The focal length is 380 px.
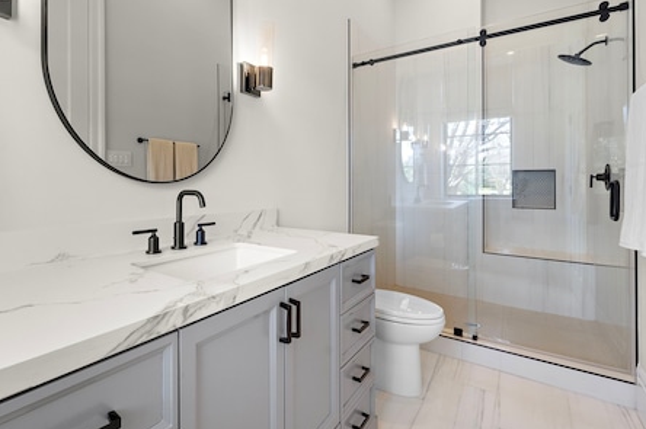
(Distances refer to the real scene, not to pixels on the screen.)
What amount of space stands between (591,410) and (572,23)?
7.00 ft

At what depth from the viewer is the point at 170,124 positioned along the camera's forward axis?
1329 millimetres

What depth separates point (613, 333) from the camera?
2.40 meters

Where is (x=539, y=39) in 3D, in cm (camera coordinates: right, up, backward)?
(135, 113, -257)

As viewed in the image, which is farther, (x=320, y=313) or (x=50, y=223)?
(x=320, y=313)

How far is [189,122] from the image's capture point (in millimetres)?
1406

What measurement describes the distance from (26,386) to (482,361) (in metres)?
2.61

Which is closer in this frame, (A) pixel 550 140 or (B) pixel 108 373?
(B) pixel 108 373

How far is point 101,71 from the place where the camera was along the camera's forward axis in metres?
1.07

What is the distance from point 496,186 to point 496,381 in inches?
47.3

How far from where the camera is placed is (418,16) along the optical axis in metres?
3.53

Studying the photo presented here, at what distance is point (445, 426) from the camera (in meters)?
1.93

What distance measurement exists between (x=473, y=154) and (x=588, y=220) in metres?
0.73

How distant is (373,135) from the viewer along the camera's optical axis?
2848mm

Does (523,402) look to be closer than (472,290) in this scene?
Yes

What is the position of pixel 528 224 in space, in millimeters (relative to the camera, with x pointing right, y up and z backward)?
(1351, -48, -2804)

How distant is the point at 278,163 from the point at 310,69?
714 mm

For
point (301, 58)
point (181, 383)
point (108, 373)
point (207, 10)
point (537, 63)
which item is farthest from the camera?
point (537, 63)

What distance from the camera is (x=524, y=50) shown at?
2640 millimetres

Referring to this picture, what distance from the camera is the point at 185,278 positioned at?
118 cm

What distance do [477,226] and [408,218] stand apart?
0.45 m

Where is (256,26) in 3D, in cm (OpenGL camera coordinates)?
(-33, 92, -175)

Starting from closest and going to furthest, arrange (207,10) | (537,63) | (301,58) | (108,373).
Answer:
(108,373) → (207,10) → (301,58) → (537,63)
